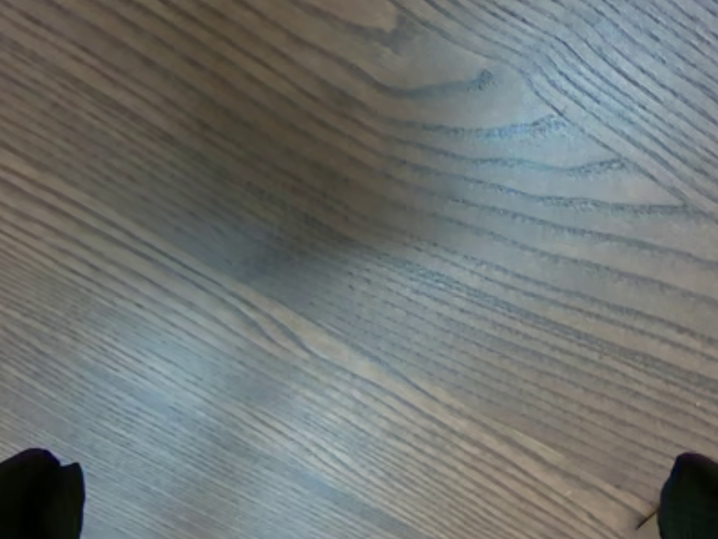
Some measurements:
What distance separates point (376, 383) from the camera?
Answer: 26.3 cm
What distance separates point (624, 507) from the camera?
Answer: 28.3 cm
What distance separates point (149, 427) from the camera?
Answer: 27.5 cm
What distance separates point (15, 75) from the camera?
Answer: 22.1 cm
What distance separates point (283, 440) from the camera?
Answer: 27.5 cm
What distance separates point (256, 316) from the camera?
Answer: 25.3 cm
